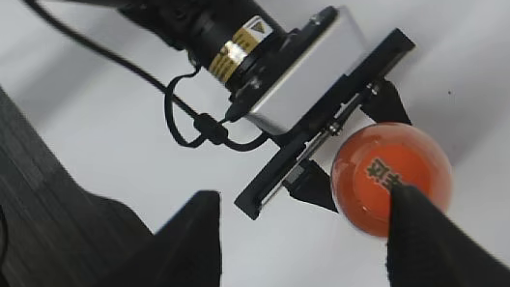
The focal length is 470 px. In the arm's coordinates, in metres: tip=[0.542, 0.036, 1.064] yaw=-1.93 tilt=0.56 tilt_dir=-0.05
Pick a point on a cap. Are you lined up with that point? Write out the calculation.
Cap: pixel (388, 173)
Where the gripper would land: (341, 203)
Error right in the image ≈ 0.021 m
Error up in the image ≈ 0.013 m
Image right, in the arm's axes = (cos(yaw), sin(yaw)) = (cos(-1.93), sin(-1.93)) = (-0.352, -0.936)
Image up, in the arm's axes = (-sin(yaw), cos(yaw)) = (0.936, -0.352)
Move = error right × image right + error up × image up = 0.021 × (-0.352, -0.936) + 0.013 × (0.936, -0.352) = (0.005, -0.024) m
Target = tip + move = (0.542, 0.036) + (0.005, -0.024) = (0.547, 0.012) m
Length of the move = √(0.005² + (-0.024)²) = 0.025 m
Lined up (within 0.02 m)? 0.025 ≥ 0.02, so no
